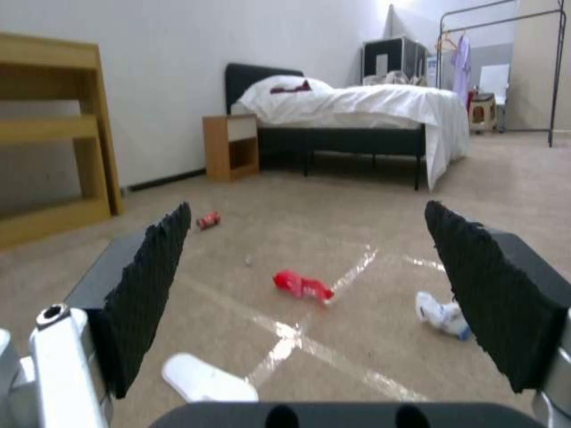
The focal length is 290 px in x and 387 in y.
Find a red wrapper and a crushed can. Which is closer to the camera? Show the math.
Red wrapper: pixel (301, 285), depth ≈ 97.7 cm
Crushed can: pixel (208, 220), depth ≈ 158.7 cm
Compare the depths: 97.7 < 158.7
Closer to the camera: red wrapper
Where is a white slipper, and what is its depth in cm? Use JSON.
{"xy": [205, 377], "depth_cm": 69.3}
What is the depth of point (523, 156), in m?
3.023
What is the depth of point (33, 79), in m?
1.669
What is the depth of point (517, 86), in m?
5.069
